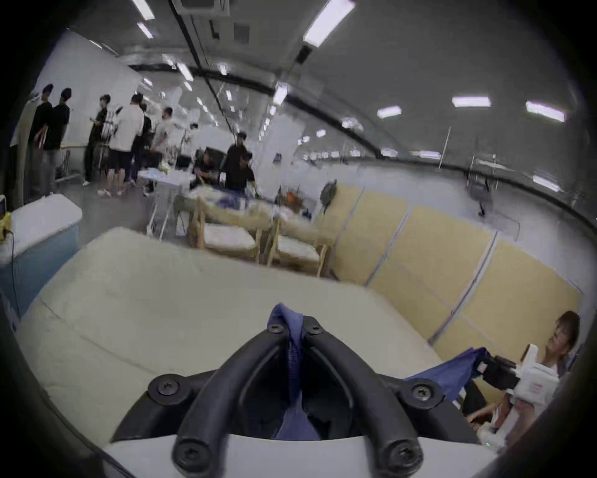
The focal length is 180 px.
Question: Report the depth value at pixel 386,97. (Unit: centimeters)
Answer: Pixel 386,97 sits 429.1 cm from the camera.

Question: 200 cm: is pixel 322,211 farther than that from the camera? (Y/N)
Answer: Y

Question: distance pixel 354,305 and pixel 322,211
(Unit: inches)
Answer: The estimated distance from pixel 322,211 to pixel 354,305 is 101.8 in.

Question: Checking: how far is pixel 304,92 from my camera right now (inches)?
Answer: The range from the camera to pixel 304,92 is 199.2 in.

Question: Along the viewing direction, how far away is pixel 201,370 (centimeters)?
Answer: The distance between the lens and pixel 201,370 is 36.5 cm.

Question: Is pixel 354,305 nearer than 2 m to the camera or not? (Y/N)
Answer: Y

